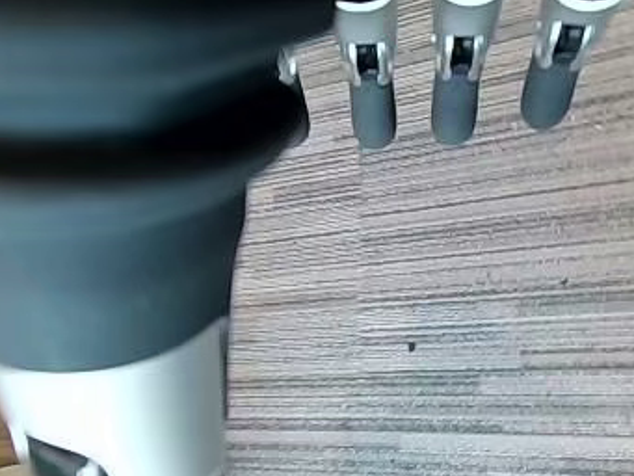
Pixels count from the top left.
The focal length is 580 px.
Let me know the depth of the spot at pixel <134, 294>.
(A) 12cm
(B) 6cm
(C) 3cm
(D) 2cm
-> B
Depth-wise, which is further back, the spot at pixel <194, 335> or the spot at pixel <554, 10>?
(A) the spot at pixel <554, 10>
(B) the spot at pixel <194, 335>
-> A
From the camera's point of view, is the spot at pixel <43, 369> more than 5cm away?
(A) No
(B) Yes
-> B
